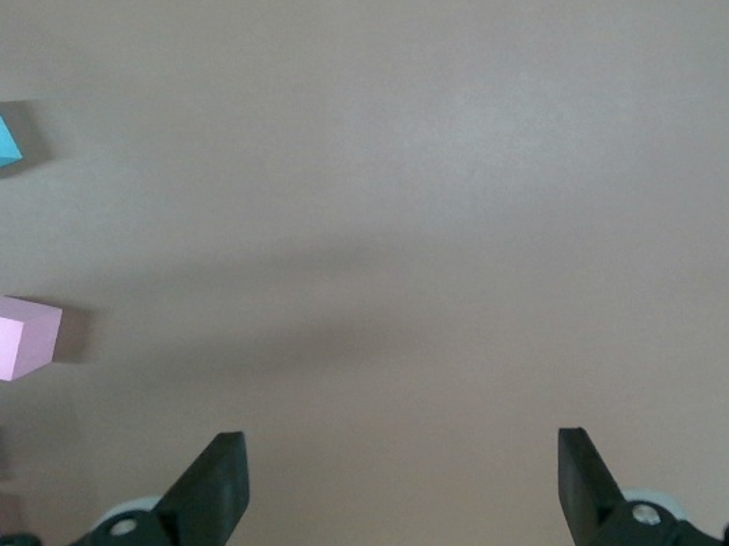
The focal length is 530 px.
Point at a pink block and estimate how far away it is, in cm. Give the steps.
Pixel: (29, 324)
Endpoints: (30, 302), (30, 370)
Span in pixels = 370 − 302 = 68 px
True span ≈ 6.9 cm
Depth = focal length × true span ÷ span in pixels = 530 × 6.9 ÷ 68 = 53.8 cm
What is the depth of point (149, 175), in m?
0.55
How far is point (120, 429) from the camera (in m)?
0.57
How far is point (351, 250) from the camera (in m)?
0.57
